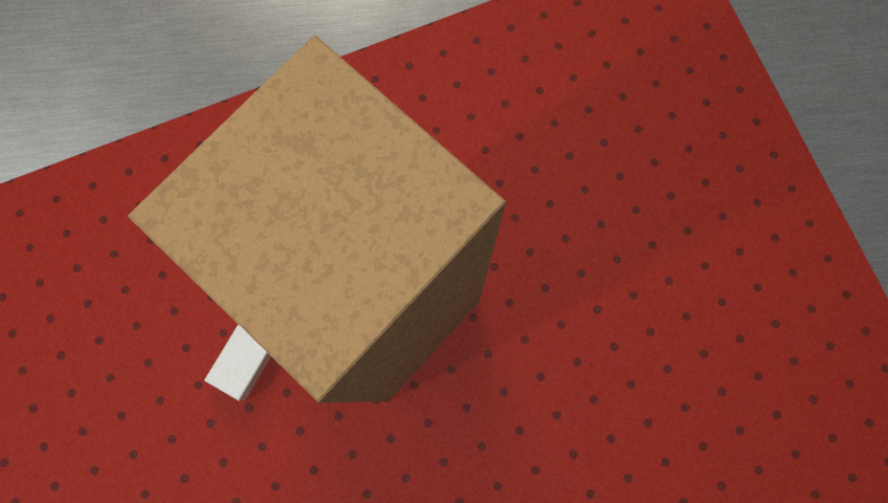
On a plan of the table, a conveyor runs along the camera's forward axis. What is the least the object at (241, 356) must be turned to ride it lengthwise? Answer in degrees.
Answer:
32
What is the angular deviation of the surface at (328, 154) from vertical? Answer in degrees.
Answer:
90
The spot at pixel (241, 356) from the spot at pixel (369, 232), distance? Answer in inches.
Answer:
10.5
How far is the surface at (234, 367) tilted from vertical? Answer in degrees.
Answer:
90
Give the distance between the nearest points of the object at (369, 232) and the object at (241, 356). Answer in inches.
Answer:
0.5
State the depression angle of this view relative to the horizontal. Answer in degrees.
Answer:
78
